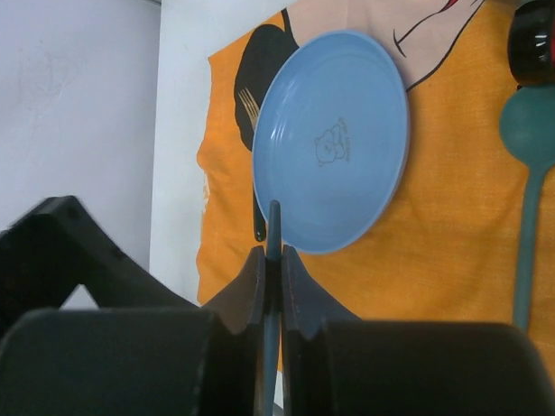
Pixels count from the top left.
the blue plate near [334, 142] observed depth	336 mm.
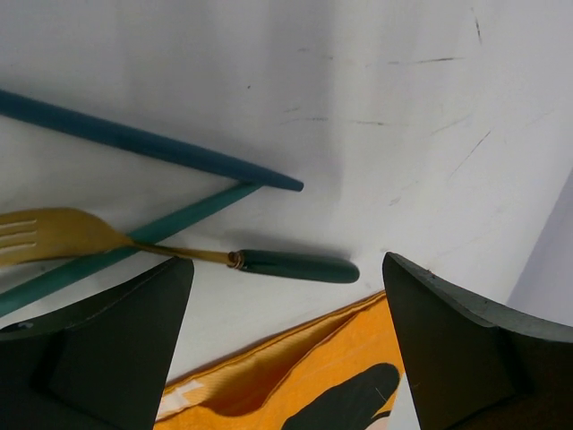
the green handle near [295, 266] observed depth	172 mm.
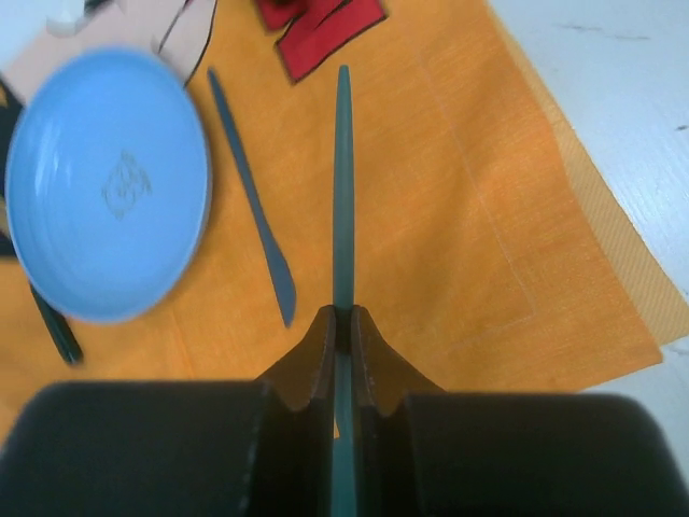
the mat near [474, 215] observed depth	235 mm.
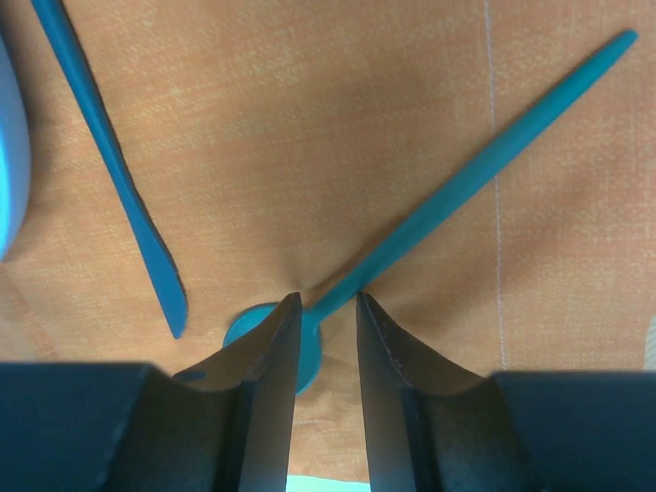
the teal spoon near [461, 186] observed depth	121 mm.
